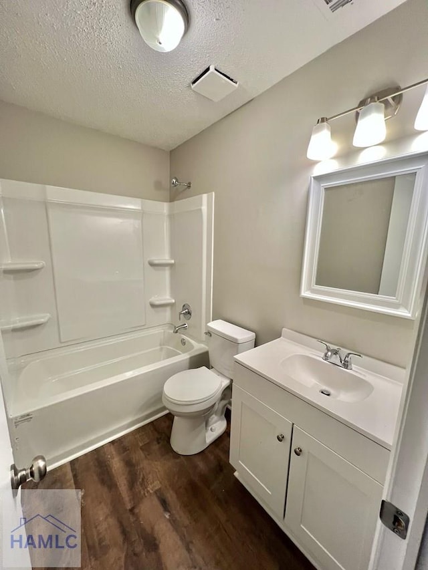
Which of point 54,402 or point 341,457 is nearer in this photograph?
point 341,457

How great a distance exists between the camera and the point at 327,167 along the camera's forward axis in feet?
4.17

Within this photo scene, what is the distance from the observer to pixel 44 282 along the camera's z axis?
6.42 feet

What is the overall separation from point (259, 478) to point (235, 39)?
2.30m

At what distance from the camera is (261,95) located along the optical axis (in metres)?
1.58

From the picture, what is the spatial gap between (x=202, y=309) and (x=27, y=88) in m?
2.05

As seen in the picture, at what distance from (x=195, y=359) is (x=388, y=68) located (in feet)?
7.22

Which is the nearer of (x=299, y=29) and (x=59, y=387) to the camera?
(x=299, y=29)

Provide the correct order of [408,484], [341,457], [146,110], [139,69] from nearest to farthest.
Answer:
[408,484] → [341,457] → [139,69] → [146,110]

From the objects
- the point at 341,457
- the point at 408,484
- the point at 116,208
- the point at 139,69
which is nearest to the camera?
the point at 408,484

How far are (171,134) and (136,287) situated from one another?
153cm

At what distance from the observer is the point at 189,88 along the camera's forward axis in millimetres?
1537

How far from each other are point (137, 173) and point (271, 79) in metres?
1.51

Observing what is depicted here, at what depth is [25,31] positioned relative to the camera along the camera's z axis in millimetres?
1146

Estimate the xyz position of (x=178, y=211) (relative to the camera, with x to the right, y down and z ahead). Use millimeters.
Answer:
(-376, -773, 2434)

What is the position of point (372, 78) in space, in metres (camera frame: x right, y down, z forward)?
(0.75, -0.97, 1.09)

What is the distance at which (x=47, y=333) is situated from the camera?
79.3 inches

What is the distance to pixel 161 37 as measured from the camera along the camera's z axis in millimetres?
1078

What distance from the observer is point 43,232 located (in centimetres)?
192

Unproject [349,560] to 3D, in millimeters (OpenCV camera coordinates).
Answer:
(516, 1052, 883)

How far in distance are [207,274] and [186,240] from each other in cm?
44

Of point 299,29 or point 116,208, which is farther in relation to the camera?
point 116,208

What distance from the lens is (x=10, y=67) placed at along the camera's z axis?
137 centimetres
